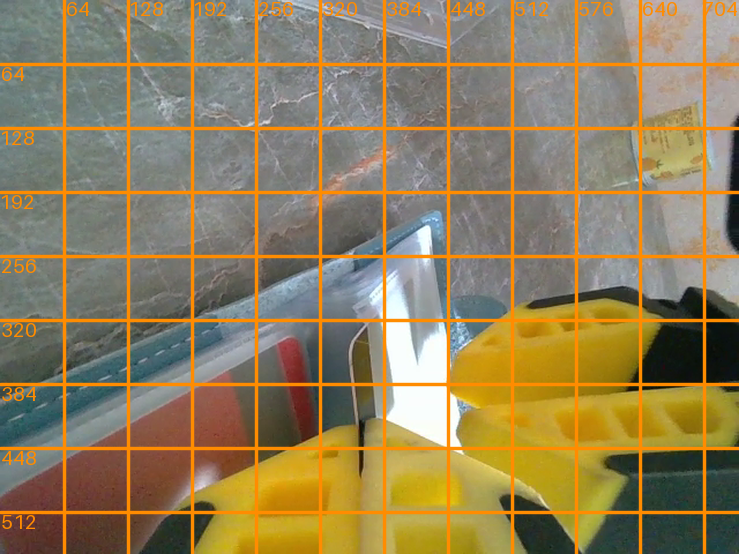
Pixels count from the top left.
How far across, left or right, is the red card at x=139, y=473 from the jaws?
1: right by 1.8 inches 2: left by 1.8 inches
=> 2
